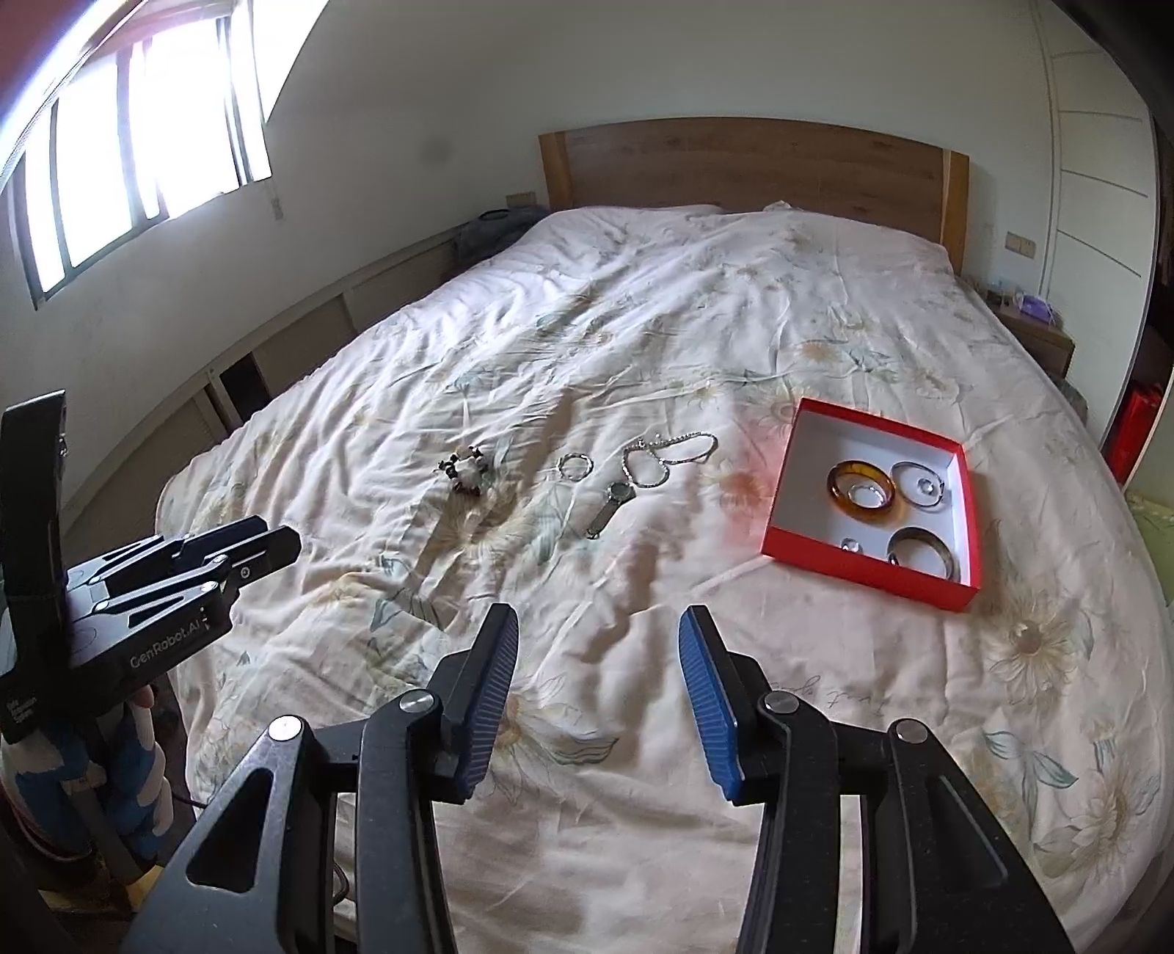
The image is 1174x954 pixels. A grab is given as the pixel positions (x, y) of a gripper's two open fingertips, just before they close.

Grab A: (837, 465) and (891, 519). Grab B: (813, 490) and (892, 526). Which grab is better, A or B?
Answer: A

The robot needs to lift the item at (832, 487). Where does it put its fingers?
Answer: [[821, 475], [897, 507]]

